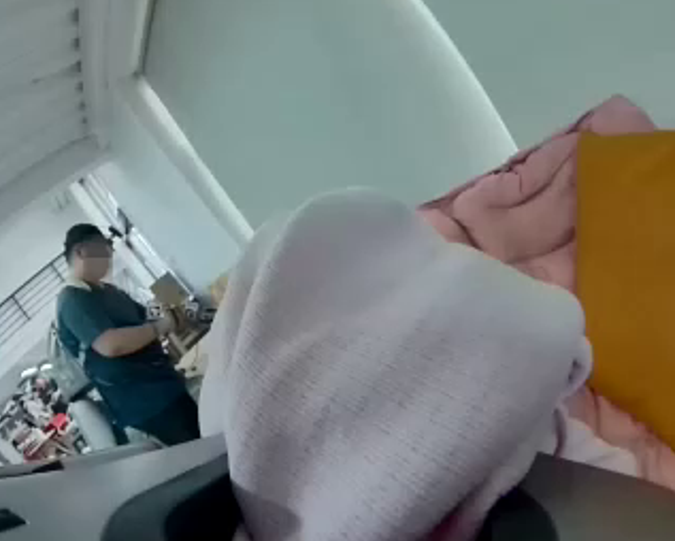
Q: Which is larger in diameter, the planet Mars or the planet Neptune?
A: Neptune is larger in diameter than Mars.
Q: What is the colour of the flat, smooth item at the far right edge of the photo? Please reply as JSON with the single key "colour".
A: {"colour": "mustard yellow"}
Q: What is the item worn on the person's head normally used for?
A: It is a cap, which is normally used to cover the head and shade the eyes from the sun.
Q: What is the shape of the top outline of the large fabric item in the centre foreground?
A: Its top outline is rounded, like a dome.
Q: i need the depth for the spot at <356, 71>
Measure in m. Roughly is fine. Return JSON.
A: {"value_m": 1.1}
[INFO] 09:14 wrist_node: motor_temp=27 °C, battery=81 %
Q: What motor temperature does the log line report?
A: 27 °C
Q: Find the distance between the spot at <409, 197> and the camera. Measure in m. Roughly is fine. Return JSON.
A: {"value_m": 1.4}
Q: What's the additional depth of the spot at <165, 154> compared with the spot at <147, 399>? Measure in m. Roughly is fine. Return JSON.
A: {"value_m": 0.7}
